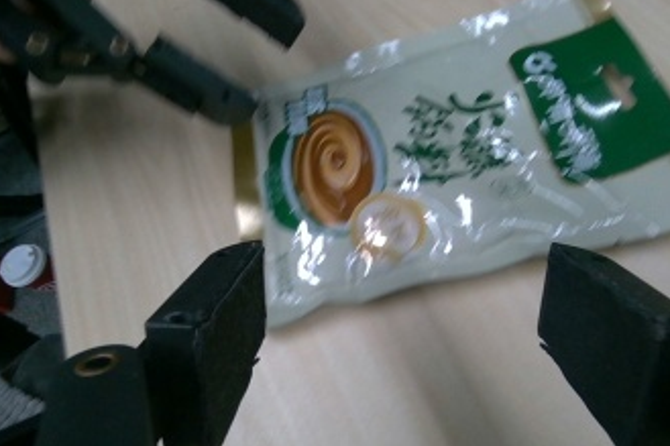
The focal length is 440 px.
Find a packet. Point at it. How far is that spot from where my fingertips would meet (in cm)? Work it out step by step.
Where the fingertips would meet: at (394, 261), depth: about 11.2 cm
Packet: at (493, 139), depth: about 18.6 cm
Forward = object depth - fingertip depth = 18.6 - 11.2 = 7.4 cm
Right of the fingertips: about 4.8 cm
Down from the fingertips: about -4.7 cm
Distance = sqrt(forward^2 + right^2 + down^2) = sqrt(7.4^2 + 4.8^2 + (-4.7)^2) = 10.0 cm
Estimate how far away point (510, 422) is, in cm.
14.9
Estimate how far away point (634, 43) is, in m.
0.188
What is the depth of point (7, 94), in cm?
25.8
